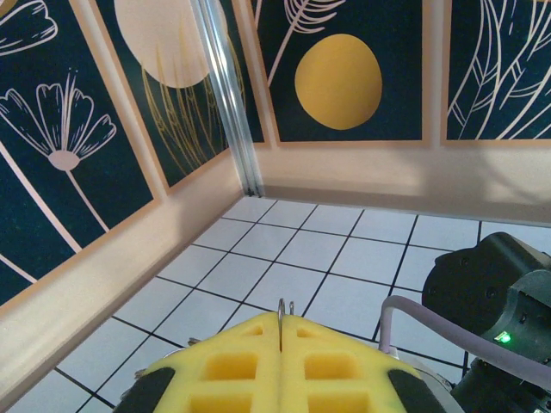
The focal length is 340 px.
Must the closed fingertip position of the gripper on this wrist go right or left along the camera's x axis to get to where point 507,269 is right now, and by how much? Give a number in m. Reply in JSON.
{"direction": "right", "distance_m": 0.124}

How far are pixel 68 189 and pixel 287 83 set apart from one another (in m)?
0.457

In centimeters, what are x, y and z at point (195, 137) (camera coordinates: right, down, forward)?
(-16.6, -15.2, 72.7)

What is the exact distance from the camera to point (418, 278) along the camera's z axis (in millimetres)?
491

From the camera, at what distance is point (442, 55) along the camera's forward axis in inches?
21.75

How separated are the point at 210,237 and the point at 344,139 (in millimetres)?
346

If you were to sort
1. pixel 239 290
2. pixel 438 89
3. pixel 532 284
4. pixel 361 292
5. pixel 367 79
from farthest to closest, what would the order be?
1. pixel 367 79
2. pixel 438 89
3. pixel 239 290
4. pixel 361 292
5. pixel 532 284

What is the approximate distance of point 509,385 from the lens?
215mm

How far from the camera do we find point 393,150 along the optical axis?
0.675 meters

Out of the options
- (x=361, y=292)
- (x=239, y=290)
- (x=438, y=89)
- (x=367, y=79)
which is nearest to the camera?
(x=361, y=292)

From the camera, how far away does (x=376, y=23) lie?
574mm

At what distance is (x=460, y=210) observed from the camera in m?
0.673

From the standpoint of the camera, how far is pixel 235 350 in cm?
7.2

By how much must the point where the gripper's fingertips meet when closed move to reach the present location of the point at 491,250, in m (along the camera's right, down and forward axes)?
(0.124, -0.010, 0.102)

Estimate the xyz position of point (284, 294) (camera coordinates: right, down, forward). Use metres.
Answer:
(0.016, 0.131, 0.519)

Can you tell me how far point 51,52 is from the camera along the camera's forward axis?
472mm

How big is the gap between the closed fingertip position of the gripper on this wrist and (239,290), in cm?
46.6

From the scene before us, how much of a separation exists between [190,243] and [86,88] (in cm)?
33.7

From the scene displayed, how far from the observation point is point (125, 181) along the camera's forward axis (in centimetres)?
59.1

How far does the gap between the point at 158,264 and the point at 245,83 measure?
1.416 feet

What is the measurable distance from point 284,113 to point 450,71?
0.331 m

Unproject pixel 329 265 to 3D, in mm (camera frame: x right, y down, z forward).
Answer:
(90, 93, 554)

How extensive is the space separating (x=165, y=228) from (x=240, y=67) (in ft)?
1.252

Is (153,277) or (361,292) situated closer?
(361,292)

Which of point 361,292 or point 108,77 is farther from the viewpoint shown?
point 108,77

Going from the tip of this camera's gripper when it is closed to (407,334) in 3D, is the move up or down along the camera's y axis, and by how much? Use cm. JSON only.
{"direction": "down", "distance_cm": 12.1}

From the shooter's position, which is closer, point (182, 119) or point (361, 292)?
point (361, 292)
